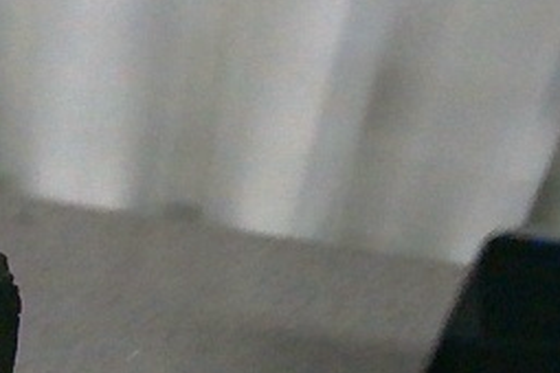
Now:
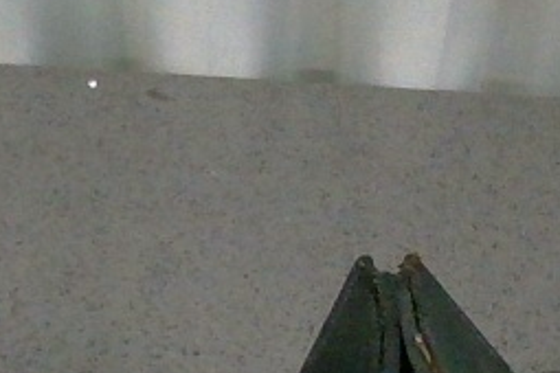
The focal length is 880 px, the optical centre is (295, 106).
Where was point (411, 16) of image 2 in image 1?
[271, 170]
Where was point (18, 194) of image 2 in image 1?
out of view
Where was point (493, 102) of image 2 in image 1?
[338, 255]
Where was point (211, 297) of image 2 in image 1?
out of view
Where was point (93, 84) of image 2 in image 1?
out of view
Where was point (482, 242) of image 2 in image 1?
out of view
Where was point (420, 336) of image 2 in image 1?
on the gripper
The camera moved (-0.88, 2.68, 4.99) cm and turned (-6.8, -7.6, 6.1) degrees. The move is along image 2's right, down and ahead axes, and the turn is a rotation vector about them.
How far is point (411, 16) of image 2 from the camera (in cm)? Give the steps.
Match in image 1: (271, 170)
Lens distortion: small
Without the rotation = (271, 170) rotated by (6.8, 7.6, -6.1) degrees = (389, 61)
Parallax in y = 61 - 16 = 45 px
Pixels from centre = 61 - 106 = -45 px
Depth = (focal length * move down - pixels from centre * move ahead) / parallax = (880 * 2.68 - (-45) * 4.99) / 45 = (2358.4 - (-224.55)) / 45 = 2582.95 / 45 = 57.4 cm
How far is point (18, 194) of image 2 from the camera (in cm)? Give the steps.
Match in image 1: out of view, so can't triangulate
Depth by eye ≈ 48.9 cm
